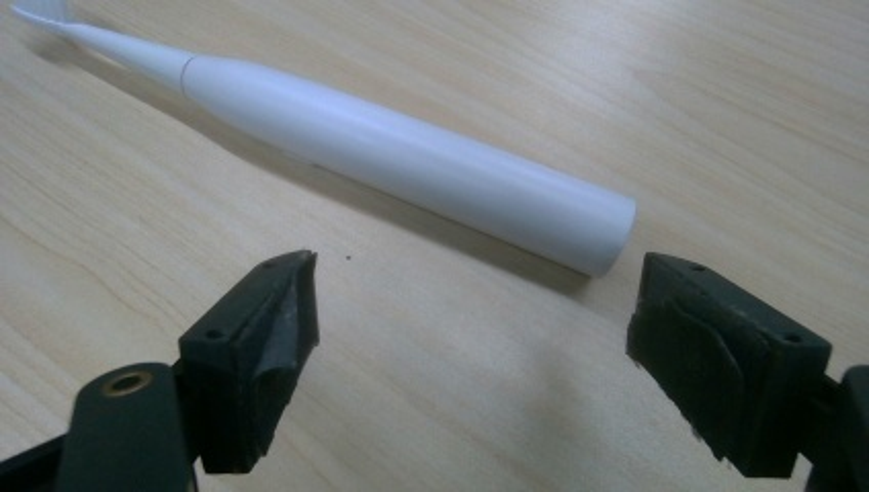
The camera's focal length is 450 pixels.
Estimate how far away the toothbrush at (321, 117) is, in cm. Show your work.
Real size ≈ 2.5 cm
Endpoints: (306, 160), (332, 89)
Apparent size = √((332 − 306)² + (160 − 89)²) = 76 px
Depth = focal length × real size ÷ apparent size = 450 × 2.5 ÷ 76 = 14.8 cm
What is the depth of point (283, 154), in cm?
15.9
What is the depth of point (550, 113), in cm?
17.9
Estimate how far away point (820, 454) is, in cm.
6.4
